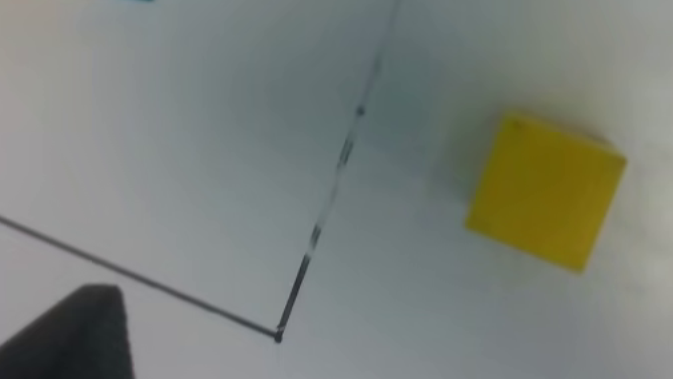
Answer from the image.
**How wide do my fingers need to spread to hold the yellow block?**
About 4.0cm across.

